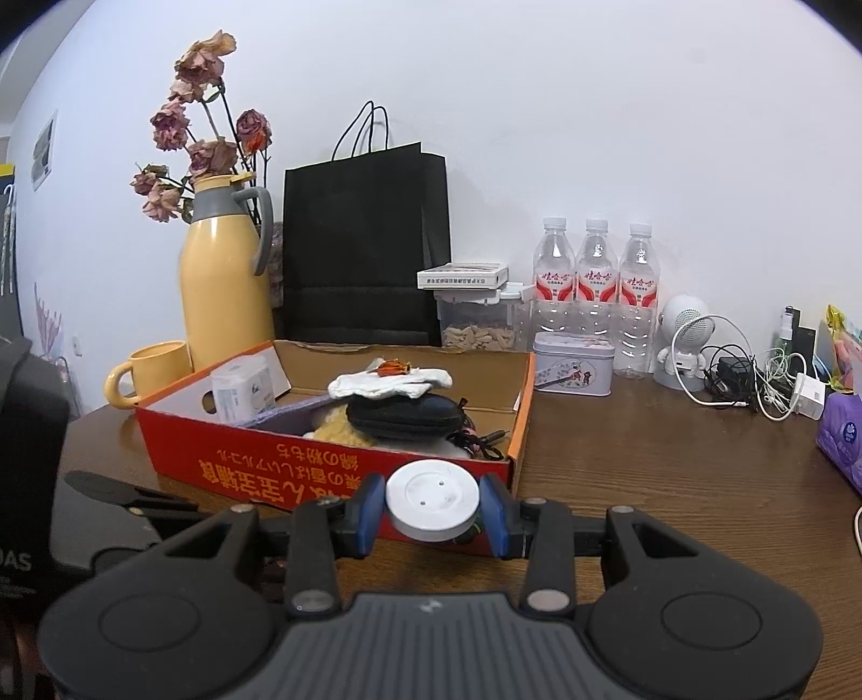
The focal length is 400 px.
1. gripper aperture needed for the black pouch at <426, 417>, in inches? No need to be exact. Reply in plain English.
The width of the black pouch at <426, 417> is 1 inch.
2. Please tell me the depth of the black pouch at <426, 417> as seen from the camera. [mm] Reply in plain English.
In this image, the depth of the black pouch at <426, 417> is roughly 243 millimetres.
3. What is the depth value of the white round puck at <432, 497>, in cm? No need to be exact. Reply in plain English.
The white round puck at <432, 497> sits 13 centimetres from the camera.
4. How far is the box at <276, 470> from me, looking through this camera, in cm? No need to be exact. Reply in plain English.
The box at <276, 470> sits 25 centimetres from the camera.
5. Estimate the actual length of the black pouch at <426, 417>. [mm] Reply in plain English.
Measured along its longest side, the black pouch at <426, 417> is about 75 millimetres.
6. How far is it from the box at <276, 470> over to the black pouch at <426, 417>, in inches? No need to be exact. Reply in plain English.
The real-world distance between the box at <276, 470> and the black pouch at <426, 417> is approximately 4 inches.
